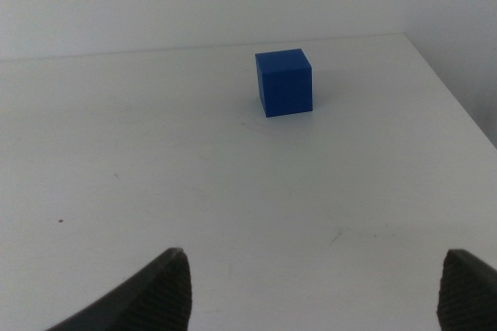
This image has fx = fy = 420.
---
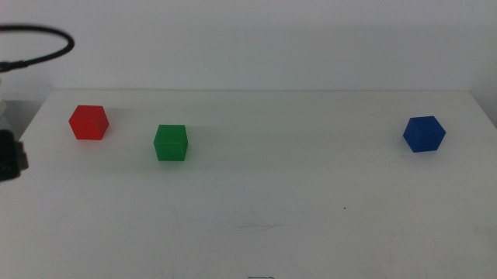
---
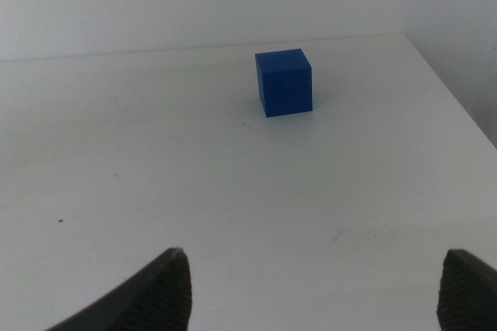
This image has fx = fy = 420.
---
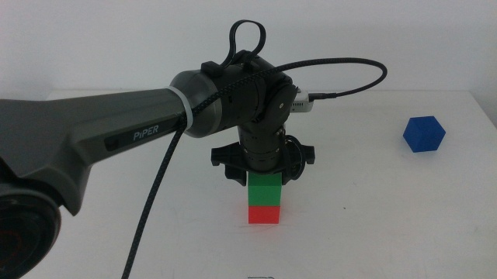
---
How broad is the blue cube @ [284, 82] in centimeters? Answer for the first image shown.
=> Around 5.4 centimeters.
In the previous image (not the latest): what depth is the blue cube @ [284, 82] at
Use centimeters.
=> Around 42.5 centimeters.
